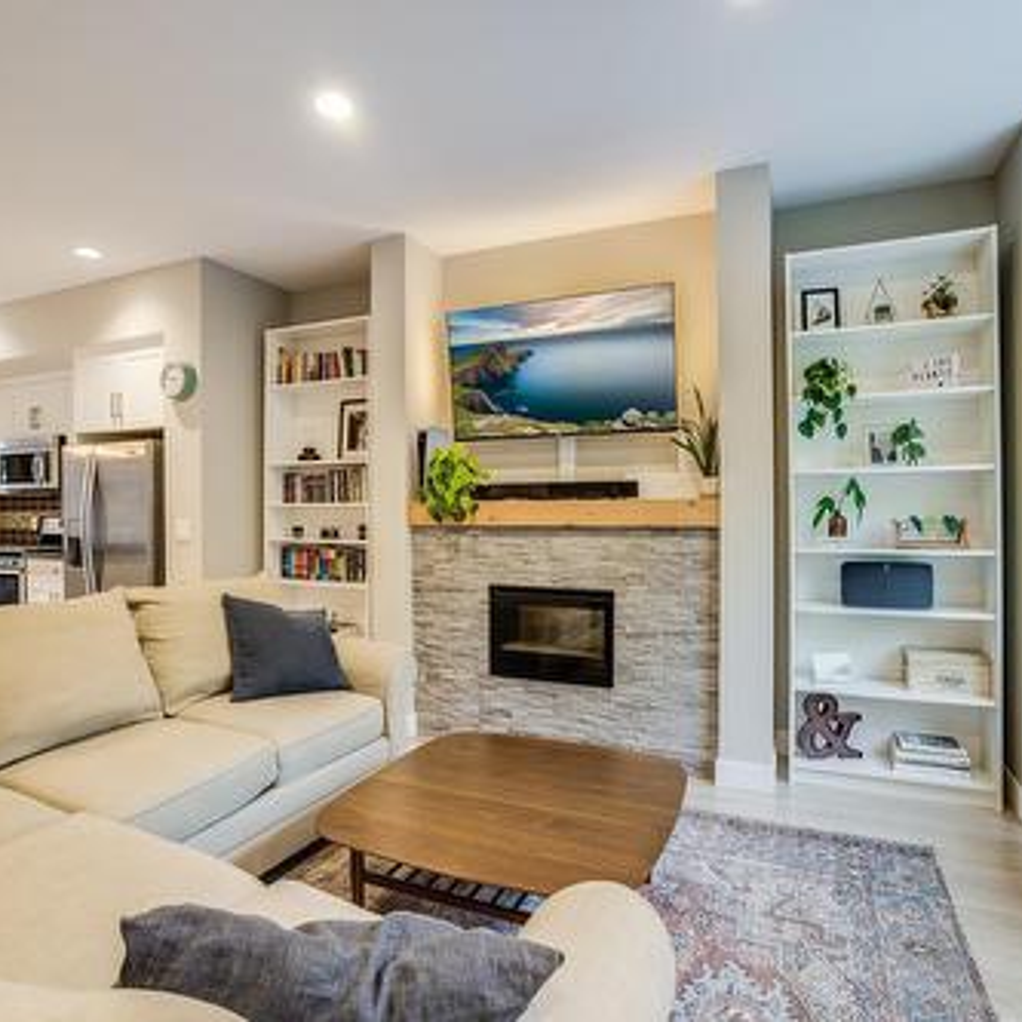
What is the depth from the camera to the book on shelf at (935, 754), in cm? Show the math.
Edges: (889, 747), (969, 754)
Actual size parallel to the image plane ≈ 35.4 cm
Size in the image = √((969 - 889)² + (754 - 747)²) = 80 px
Focal length ≈ 660 px
Distance = focal length × actual size / size in the image = 660 × 35.4 / 80 = 292.1 cm
